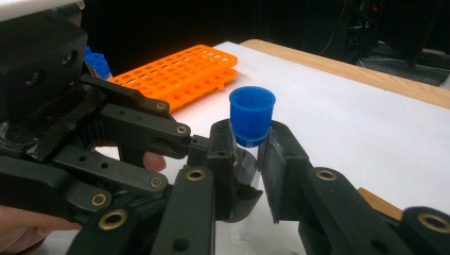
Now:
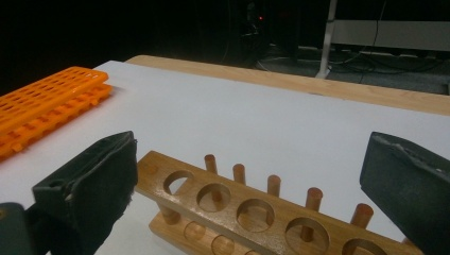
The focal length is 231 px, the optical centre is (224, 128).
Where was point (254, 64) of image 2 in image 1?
[354, 62]
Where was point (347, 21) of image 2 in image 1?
out of view
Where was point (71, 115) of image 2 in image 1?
[198, 96]
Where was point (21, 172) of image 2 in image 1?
hidden
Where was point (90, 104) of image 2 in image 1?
[216, 88]
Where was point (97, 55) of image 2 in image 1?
[199, 31]
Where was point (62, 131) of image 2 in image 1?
[188, 111]
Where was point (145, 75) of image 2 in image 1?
[268, 65]
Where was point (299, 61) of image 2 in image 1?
[415, 66]
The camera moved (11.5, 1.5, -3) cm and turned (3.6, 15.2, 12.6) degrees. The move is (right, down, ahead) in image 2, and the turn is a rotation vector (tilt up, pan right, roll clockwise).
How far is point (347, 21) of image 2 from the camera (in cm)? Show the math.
Match in image 1: out of view, so can't triangulate
Depth by eye ≈ 142.7 cm
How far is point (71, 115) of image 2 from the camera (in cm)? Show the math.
Match in image 1: (198, 96)
Lens distortion: small
Without the rotation = (198, 96) rotated by (-3.6, -15.2, -12.6) degrees = (128, 123)
Disparity in x = 128 − 71 = 57 px
Pixels from centre = 128 − 224 = -96 px
Depth = (focal length × move right − pixels from centre × move ahead) / disparity = (231 × 11.5 − (-96) × (-3)) / 57 = (2656.5 − 288) / 57 = 2368.5 / 57 = 41.6 cm
